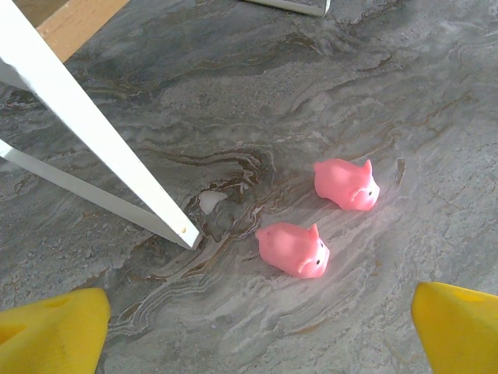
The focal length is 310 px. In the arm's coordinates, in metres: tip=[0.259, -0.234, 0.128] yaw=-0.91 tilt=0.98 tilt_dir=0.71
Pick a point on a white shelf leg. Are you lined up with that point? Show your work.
White shelf leg: pixel (25, 52)
Where the gripper would land, going straight down: (268, 335)
Gap right in the image ≈ -0.055 m
Gap up in the image ≈ 0.050 m
Image right, in the arm's axes = (cos(yaw), sin(yaw)) = (cos(-0.91), sin(-0.91)) = (0.614, -0.790)
Image up, in the arm's axes = (-sin(yaw), cos(yaw)) = (0.790, 0.614)
Move = gap right × image right + gap up × image up = -0.055 × (0.614, -0.790) + 0.050 × (0.790, 0.614) = (0.006, 0.074) m
Goal = tip + move = (0.259, -0.234) + (0.006, 0.074) = (0.265, -0.160) m
Length of the move = √(0.006² + 0.074²) = 0.074 m
Lined up (within 0.02 m)? 0.074 ≥ 0.02, so no
